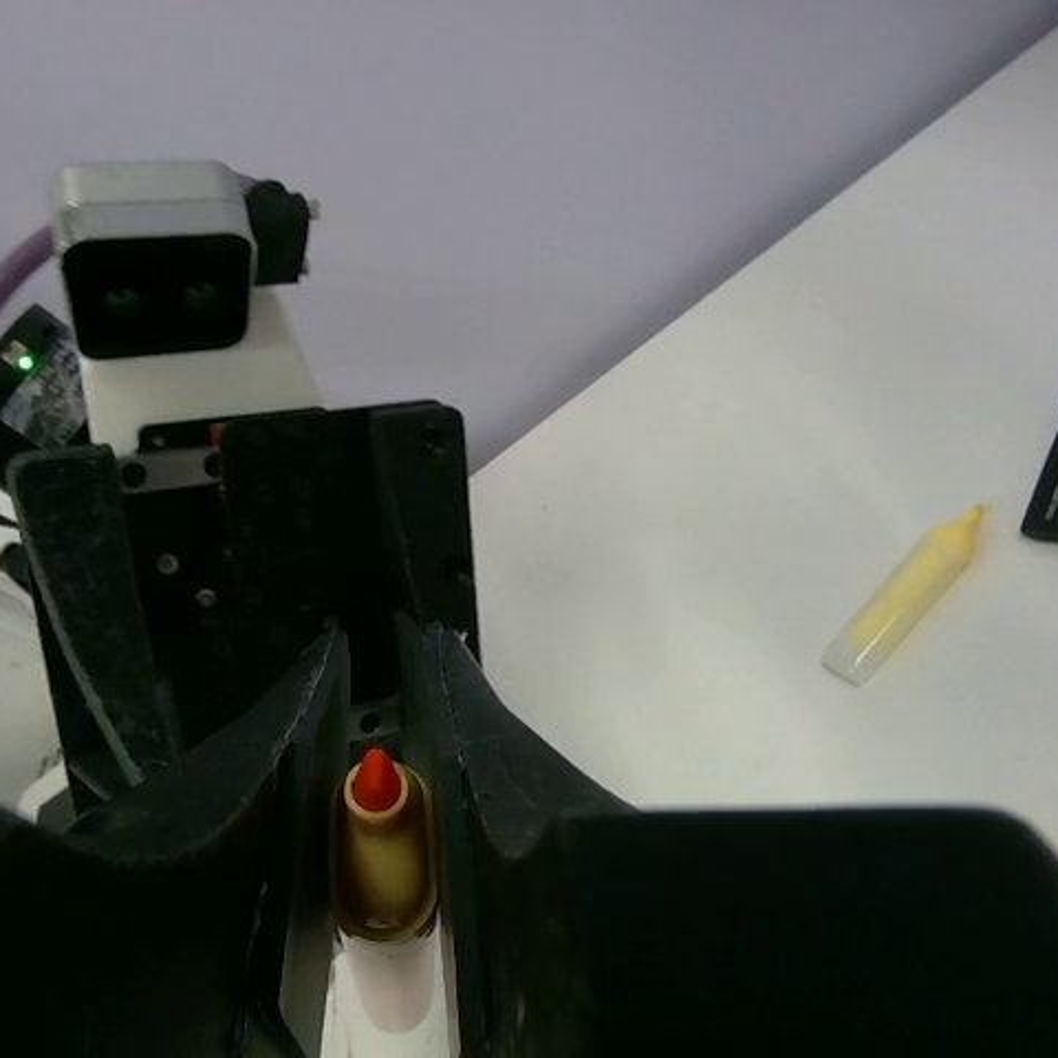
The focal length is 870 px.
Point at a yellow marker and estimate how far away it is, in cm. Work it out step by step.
Pixel: (942, 552)
Edges: (838, 675), (981, 508)
Size in the image = sqrt((981 - 838)^2 + (675 - 508)^2) = 220 px
Physical size: about 10.3 cm
Depth = focal length * physical size / size in the image = 870 * 10.3 / 220 = 40.7 cm
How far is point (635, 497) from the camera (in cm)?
58.4
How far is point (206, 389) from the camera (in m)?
0.225
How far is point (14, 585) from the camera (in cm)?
35.9
